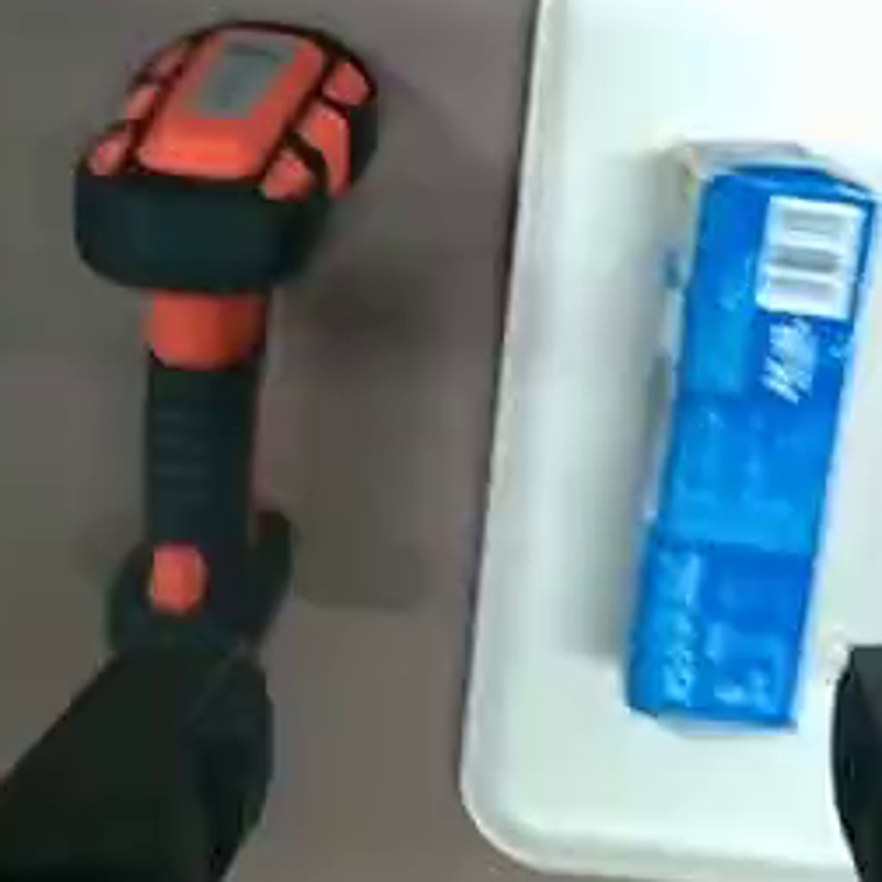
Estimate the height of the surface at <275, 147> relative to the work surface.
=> Its height is 73 millimeters.
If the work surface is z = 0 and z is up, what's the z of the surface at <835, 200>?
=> It's 57 millimeters up.
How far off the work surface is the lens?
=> The camera is at 444 millimeters.
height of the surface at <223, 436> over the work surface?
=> Its height is 73 millimeters.
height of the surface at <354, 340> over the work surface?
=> It's 0 millimeters up.
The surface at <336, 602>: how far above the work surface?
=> It's 0 millimeters up.
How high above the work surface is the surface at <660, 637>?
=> It's 57 millimeters up.
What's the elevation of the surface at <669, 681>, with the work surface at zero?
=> It's 57 millimeters up.
